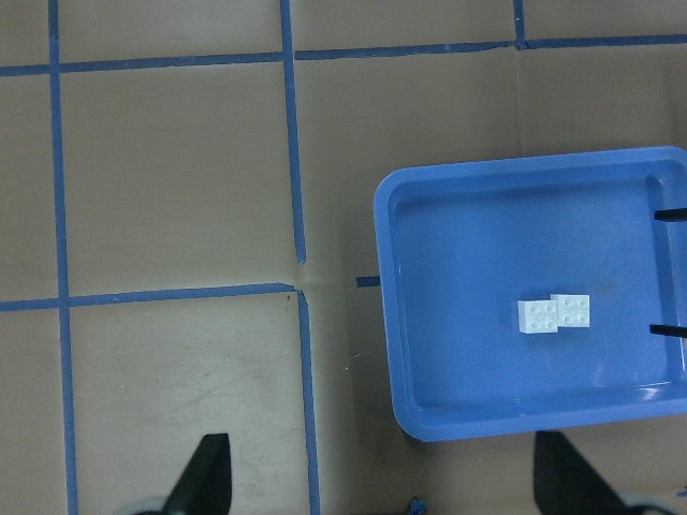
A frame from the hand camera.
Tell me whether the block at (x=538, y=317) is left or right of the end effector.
Should be right.
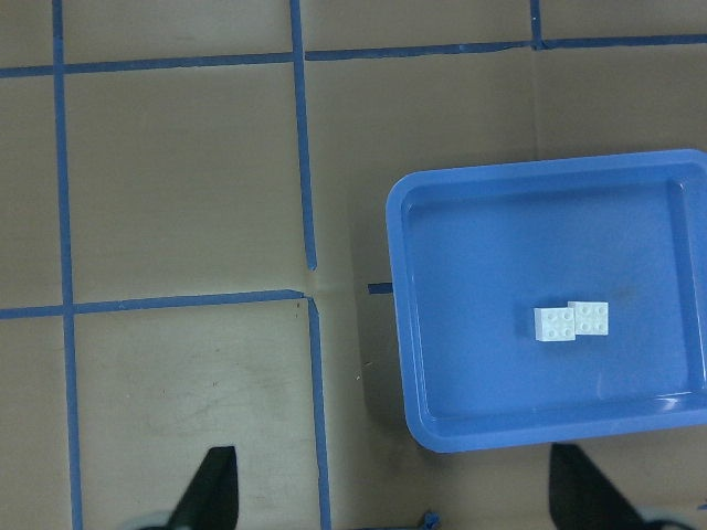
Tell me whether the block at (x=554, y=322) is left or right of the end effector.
Should be right.
